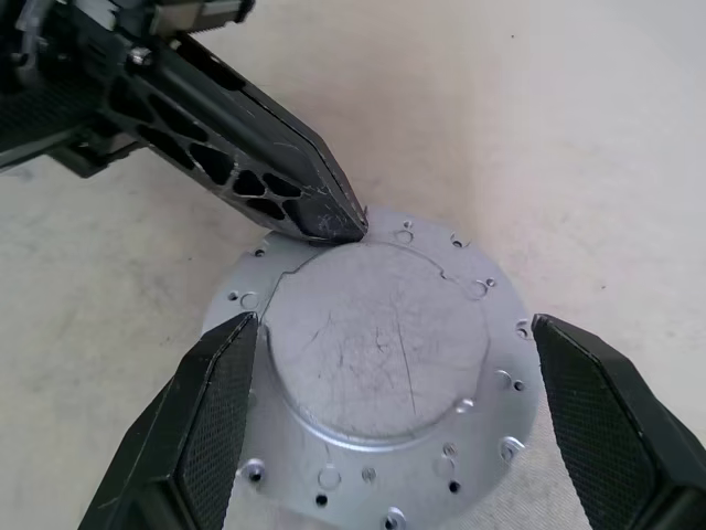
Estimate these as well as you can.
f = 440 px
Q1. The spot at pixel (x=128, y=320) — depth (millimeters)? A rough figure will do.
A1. About 145mm

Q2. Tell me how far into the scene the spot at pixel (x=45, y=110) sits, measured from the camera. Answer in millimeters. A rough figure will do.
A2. About 87mm

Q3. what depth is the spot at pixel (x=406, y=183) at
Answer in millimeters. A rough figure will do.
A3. About 181mm

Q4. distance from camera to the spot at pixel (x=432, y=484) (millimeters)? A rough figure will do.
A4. About 94mm

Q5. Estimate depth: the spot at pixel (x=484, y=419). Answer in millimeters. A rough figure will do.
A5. About 102mm

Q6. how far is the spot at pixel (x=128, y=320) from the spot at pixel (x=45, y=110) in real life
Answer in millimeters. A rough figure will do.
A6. About 77mm

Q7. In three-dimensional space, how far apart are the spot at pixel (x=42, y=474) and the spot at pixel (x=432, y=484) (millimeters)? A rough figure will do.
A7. About 108mm

